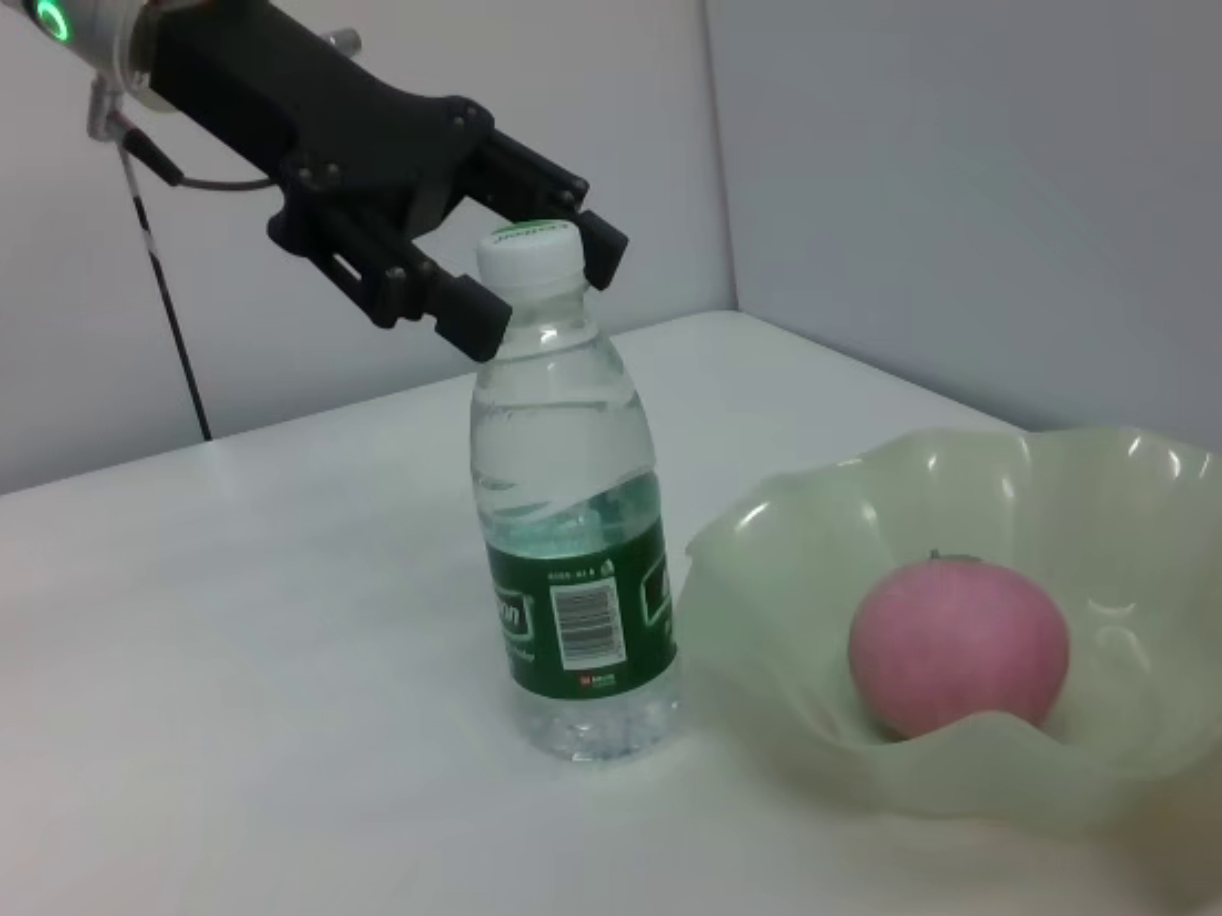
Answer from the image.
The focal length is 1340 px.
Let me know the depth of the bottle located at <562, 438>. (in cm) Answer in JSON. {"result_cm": 41.1}
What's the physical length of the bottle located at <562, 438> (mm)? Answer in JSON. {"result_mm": 180}
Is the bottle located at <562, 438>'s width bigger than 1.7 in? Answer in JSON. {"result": true}
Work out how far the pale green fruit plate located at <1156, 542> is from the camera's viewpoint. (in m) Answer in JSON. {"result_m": 0.486}
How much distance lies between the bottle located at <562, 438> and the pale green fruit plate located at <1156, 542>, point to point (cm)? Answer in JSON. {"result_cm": 22.7}
